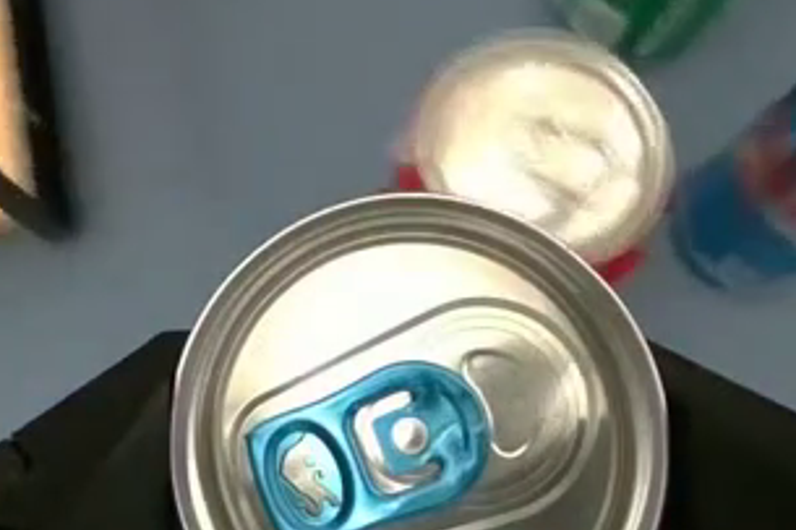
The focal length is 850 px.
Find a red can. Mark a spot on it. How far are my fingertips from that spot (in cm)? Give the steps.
Where the fingertips would meet: at (400, 375), depth ≈ 11.0 cm
Red can: at (538, 131), depth ≈ 19.2 cm
Ahead = object depth − fingertip depth = 19.2 − 11.0 = 8.2 cm
Right of the fingertips ≈ 3.9 cm
Down from the fingertips ≈ -4.1 cm
Total distance = √(ahead² + right² + down²) = √(8.2² + 3.9² + (-4.1)²) = 10.0 cm
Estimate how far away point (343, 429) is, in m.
0.088
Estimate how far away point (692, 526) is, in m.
0.085
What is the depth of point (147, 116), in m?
0.325
